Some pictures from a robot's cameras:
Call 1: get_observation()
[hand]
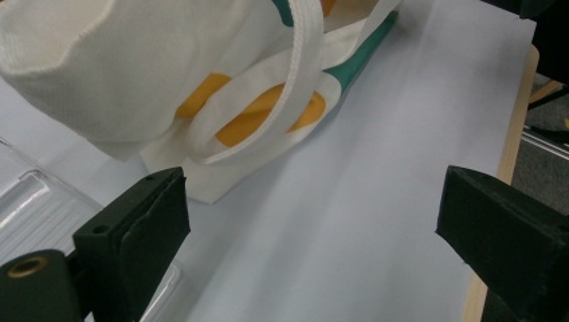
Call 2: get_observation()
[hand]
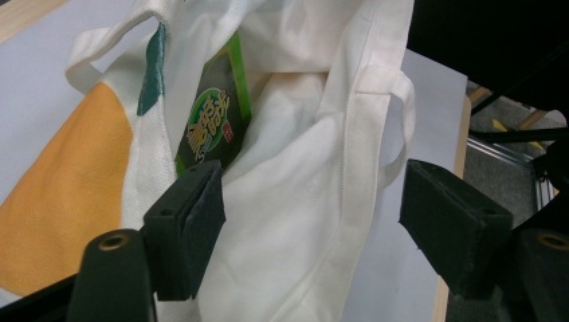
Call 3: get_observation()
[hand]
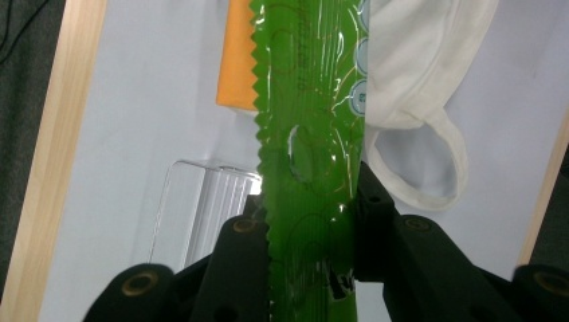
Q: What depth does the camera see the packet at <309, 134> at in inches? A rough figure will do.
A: around 3 inches
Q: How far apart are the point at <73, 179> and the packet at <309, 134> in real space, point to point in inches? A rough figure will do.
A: around 15 inches
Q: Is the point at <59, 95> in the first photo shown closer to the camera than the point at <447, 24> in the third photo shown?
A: yes
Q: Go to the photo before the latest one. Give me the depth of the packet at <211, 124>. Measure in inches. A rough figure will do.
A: around 9 inches
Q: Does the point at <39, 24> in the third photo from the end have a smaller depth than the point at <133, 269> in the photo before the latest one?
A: no
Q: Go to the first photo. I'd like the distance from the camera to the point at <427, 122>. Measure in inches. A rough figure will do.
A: around 12 inches
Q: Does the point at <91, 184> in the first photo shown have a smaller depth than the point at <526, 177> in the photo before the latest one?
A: yes
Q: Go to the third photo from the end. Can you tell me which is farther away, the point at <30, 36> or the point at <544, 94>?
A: the point at <544, 94>
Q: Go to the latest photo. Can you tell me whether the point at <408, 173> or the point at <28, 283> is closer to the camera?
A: the point at <408, 173>
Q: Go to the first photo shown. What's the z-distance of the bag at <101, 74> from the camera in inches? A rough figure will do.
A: around 3 inches
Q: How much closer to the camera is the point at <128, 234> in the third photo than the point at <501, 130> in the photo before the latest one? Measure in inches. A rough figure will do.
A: 39 inches
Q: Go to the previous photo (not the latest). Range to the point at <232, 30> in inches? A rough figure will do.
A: around 7 inches
